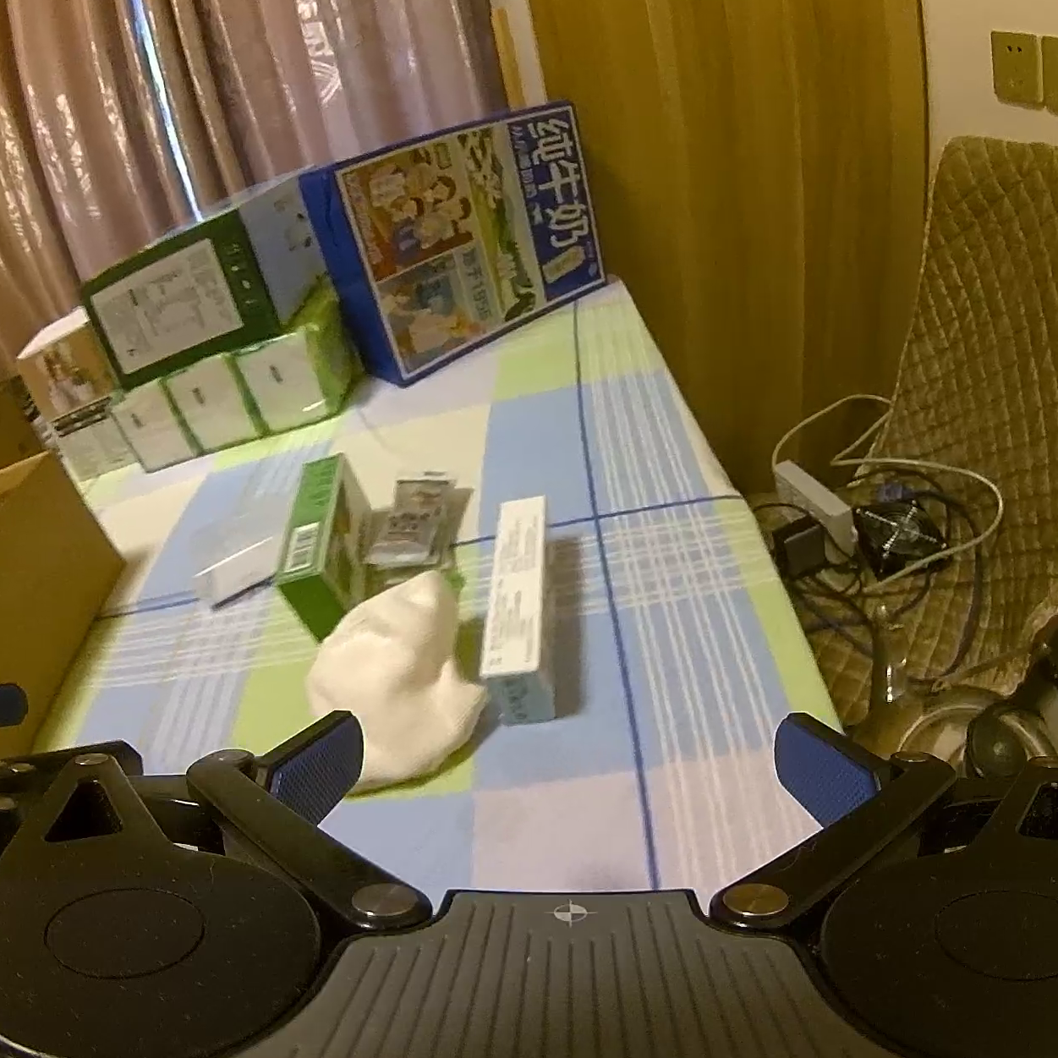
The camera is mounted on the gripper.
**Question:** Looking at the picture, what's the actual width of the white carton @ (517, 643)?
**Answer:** 3.0 cm.

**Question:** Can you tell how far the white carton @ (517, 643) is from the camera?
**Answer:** 28.5 cm.

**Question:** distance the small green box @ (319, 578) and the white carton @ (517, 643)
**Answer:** 12.3 cm.

